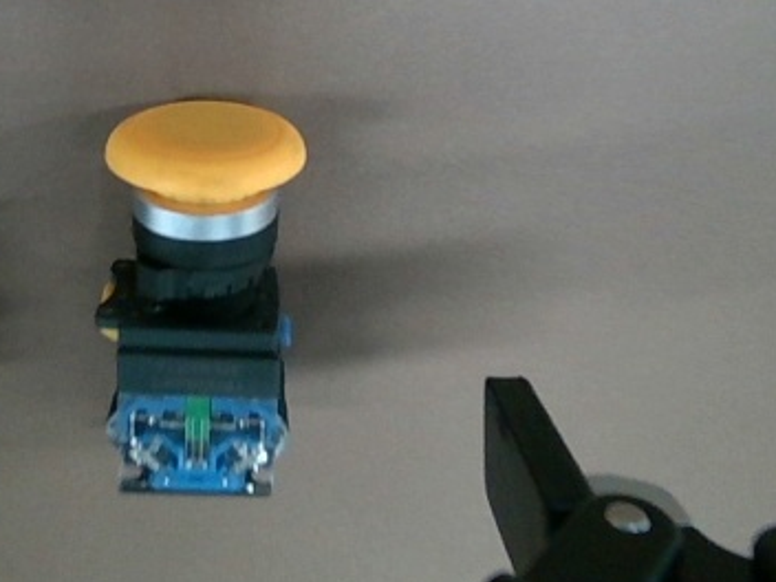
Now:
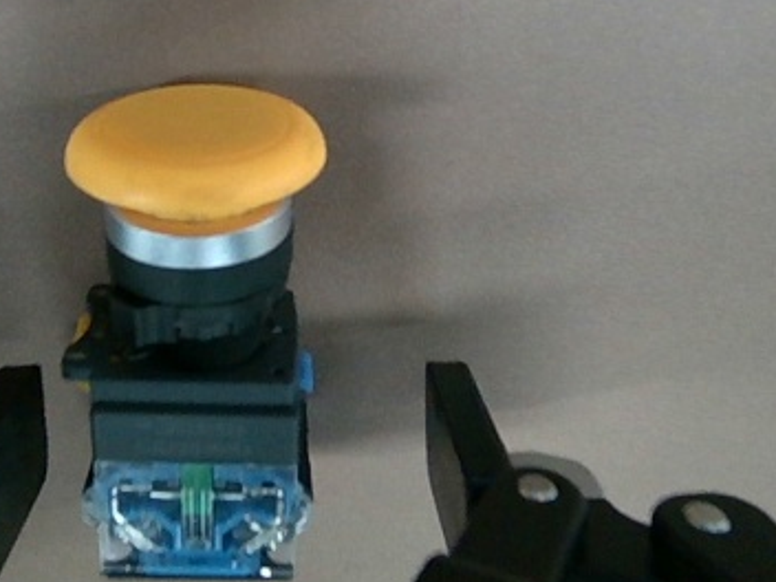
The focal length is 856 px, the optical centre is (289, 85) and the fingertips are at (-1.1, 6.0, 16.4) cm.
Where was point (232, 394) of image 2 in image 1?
[228, 341]
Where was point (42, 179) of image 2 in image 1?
[77, 173]
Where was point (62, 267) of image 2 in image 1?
[91, 244]
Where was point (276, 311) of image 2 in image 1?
[263, 282]
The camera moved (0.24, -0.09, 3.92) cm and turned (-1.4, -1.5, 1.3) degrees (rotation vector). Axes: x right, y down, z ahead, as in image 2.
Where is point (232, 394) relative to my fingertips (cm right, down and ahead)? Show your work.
Match in image 1: (228, 341)
Lens distortion: small
With the camera's turn undone = (228, 341) rotated by (1.4, 1.5, -1.3) degrees = (256, 319)
Parallax in y = 319 - 394 = -75 px
Pixels from centre = 319 - 85 = 234 px
Depth = (focal length * move down - pixels from centre * move ahead) / parallax = (856 * (-0.09) - 234 * 3.92) / (-75) = (-77.04 - 917.28) / (-75) = -994.32 / (-75) = 13.3 cm
Right of the camera = (x - centre x) * depth / focal length = (232 - 289) * 13.3 / 856 = -0.9 cm
Down from the camera = (y - centre y) * depth / focal length = (394 - 85) * 13.3 / 856 = 4.8 cm
Offset = (right, down, depth) - fingertips = (-0.9, 4.8, 13.3) - (-1.1, 6.0, 16.4) = (0.2, -1.2, -3.1) cm
Between the fingers? maybe
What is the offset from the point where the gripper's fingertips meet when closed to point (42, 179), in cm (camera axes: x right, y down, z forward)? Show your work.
Match in image 1: (77, 173)
Lens distortion: small
With the camera's turn undone = (77, 173) rotated by (1.4, 1.5, -1.3) degrees = (103, 156)
Parallax in x = 103 - 42 = 61 px
Pixels from centre = 103 - 289 = -186 px
Depth = (focal length * move right - pixels from centre * move ahead) / parallax = (856 * 0.24 - (-186) * 3.92) / 61 = (205.44 - (-729.12)) / 61 = 934.56 / 61 = 15.3 cm
Right of the camera = (x - centre x) * depth / focal length = (42 - 289) * 15.3 / 856 = -4.4 cm
Down from the camera = (y - centre y) * depth / focal length = (179 - 85) * 15.3 / 856 = 1.7 cm
Offset = (right, down, depth) - fingertips = (-4.4, 1.7, 15.3) - (-1.1, 6.0, 16.4) = (-3.3, -4.3, -1.1) cm
Between the fingers? no
